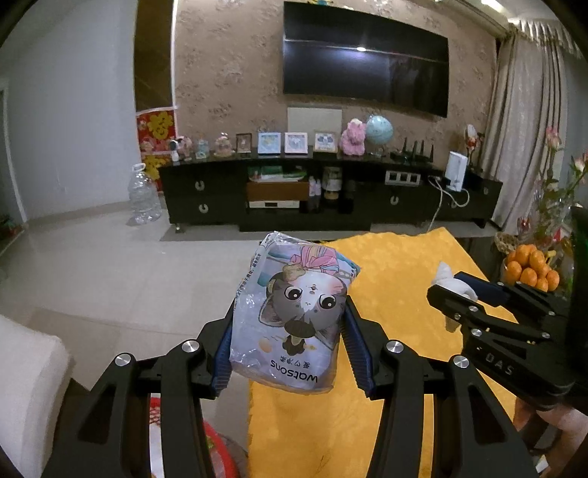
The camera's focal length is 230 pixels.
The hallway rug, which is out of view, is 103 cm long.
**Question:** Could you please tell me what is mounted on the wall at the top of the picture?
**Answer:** A flat-screen television.

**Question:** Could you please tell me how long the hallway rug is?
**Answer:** 103 cm.

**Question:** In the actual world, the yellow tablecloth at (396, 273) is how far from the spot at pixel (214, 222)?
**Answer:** 1.21 meters

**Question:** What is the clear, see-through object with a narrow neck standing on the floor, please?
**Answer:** It is a large plastic water bottle.

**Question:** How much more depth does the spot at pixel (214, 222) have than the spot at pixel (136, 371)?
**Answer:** 1.37 meters

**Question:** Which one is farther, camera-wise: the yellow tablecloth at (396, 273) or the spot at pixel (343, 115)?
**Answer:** The spot at pixel (343, 115)

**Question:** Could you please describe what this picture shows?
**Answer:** A black gripper holds a Watsons packet with a cartoon animal on it above a table with a yellow cloth, in a living room with a wall-mounted television and a long black cabinet, while another robot arm is visible on the right.

